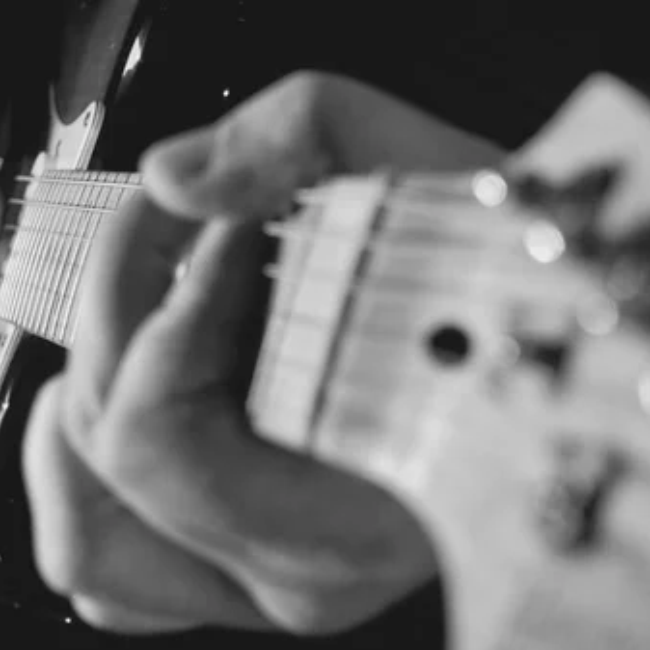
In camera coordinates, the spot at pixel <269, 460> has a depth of 20.3 cm.
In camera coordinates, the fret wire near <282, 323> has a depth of 20.3 cm.
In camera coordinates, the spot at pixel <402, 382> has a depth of 17.7 cm.
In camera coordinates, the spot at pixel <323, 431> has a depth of 18.5 cm.
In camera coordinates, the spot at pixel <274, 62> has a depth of 34.3 cm.
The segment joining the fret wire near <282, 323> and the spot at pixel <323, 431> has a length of 2.7 cm.
